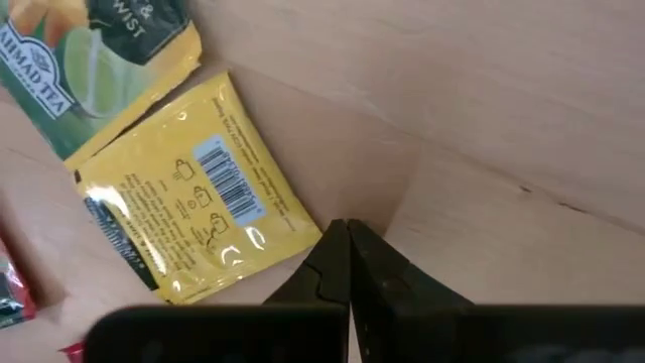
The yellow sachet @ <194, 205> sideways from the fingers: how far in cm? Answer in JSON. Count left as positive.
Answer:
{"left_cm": 5.5}
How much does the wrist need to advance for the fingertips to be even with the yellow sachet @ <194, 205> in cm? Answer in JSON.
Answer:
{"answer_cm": 0.8}
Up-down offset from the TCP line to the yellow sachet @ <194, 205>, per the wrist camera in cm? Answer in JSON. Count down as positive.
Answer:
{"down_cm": -0.7}
